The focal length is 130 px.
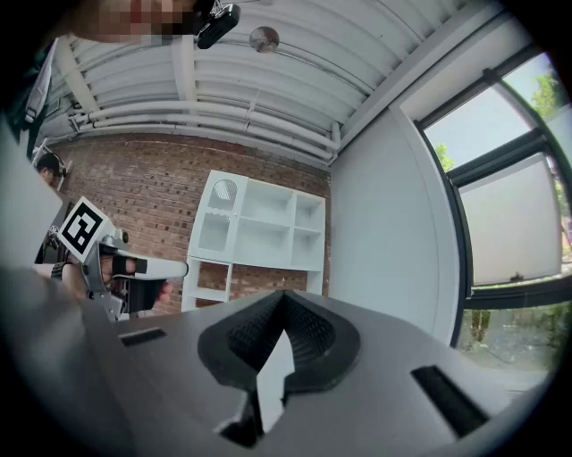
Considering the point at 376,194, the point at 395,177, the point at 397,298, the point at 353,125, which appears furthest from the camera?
the point at 353,125

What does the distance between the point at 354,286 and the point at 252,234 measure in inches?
38.60

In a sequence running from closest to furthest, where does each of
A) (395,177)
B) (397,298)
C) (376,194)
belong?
1. (397,298)
2. (395,177)
3. (376,194)

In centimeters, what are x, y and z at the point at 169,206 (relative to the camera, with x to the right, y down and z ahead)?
(-109.1, -17.6, 100.9)

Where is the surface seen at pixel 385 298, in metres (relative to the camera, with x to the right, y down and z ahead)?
(0.670, 0.499, 0.735)

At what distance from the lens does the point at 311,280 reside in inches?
44.19

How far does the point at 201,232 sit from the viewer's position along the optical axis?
0.802 meters

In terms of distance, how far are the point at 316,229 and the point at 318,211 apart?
17.6 centimetres

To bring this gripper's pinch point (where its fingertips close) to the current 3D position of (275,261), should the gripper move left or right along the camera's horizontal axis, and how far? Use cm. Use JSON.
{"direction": "left", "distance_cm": 9.4}

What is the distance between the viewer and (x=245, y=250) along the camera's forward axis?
1087 millimetres

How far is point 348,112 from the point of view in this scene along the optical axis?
117.4cm

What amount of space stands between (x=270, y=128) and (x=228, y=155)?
539 millimetres

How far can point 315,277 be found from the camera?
1.085 m

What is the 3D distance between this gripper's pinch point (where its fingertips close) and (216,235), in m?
0.897

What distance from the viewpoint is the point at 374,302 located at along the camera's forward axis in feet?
2.639

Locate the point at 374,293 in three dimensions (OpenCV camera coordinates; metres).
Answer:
(0.641, 0.497, 0.827)

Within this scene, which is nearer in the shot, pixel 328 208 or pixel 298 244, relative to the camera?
pixel 298 244

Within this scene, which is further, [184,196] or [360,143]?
[360,143]

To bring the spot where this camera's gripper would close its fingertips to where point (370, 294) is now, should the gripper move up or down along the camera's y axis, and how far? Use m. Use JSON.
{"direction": "down", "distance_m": 0.464}

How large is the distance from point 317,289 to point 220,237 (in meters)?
0.838

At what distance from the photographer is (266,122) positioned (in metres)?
1.060

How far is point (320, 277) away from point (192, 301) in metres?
0.998

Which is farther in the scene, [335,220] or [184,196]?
[335,220]

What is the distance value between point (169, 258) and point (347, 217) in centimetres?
168.8

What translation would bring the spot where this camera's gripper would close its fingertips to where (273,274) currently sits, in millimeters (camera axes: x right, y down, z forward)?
(-116, 396, 1085)

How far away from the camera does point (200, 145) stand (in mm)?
1241

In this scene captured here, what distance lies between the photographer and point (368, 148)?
110.3 centimetres
